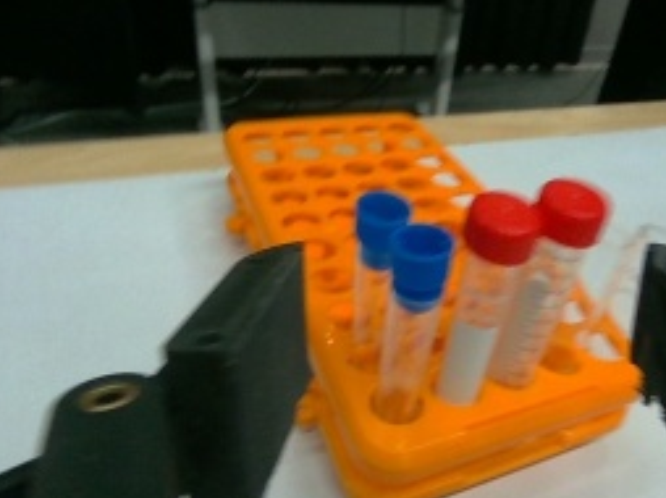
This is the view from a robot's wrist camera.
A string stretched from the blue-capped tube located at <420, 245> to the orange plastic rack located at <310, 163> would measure 18.2 cm.
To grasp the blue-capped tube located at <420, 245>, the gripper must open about 1.4 cm.
